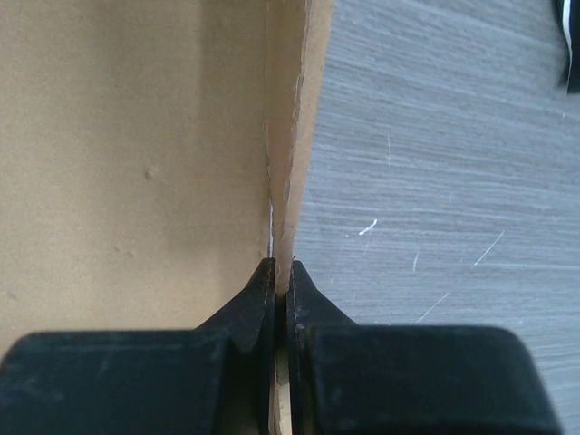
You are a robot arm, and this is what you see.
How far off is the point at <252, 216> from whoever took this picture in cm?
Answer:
16.9
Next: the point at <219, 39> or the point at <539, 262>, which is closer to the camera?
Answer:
point at <219, 39>
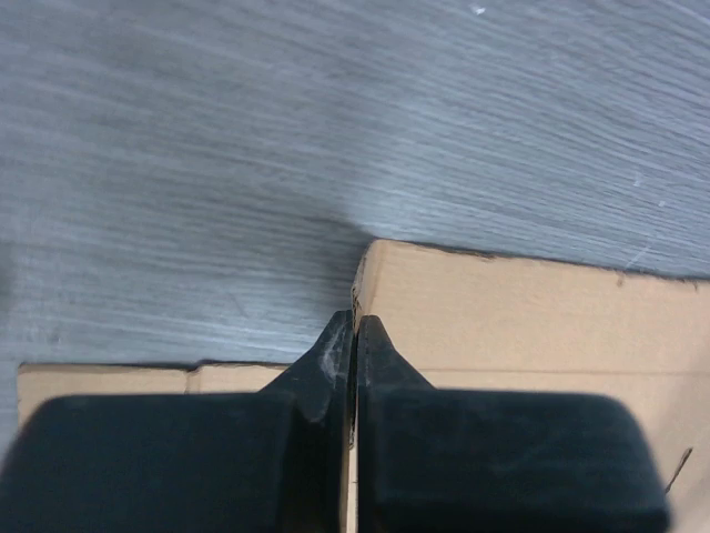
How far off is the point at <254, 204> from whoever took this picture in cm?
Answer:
15.5
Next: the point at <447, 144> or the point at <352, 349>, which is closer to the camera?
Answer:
point at <352, 349>
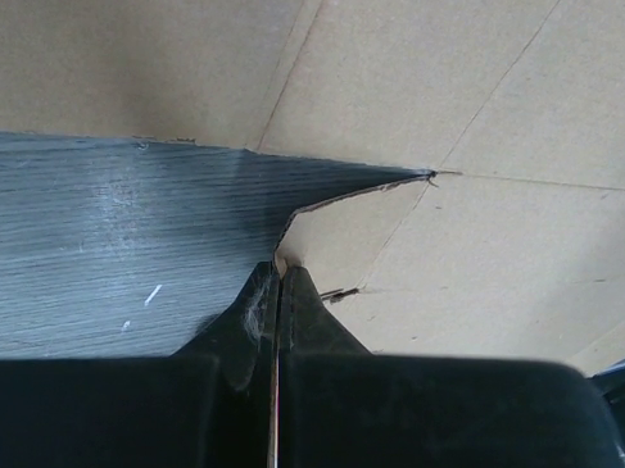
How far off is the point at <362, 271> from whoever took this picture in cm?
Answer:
18.1
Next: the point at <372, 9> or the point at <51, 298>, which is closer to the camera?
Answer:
point at <372, 9>
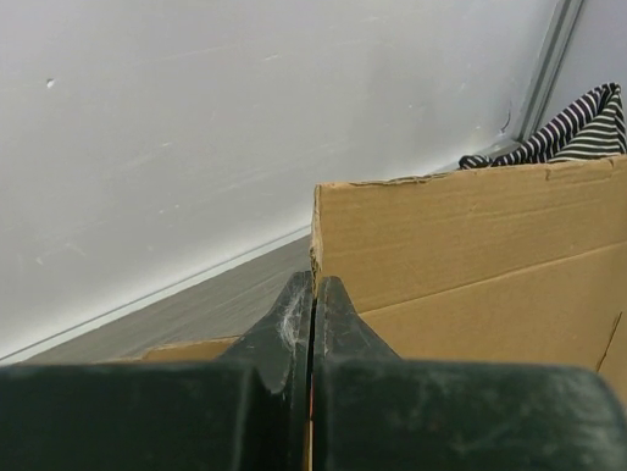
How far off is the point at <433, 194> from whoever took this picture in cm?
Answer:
19.2
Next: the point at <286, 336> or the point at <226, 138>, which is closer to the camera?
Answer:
point at <286, 336>
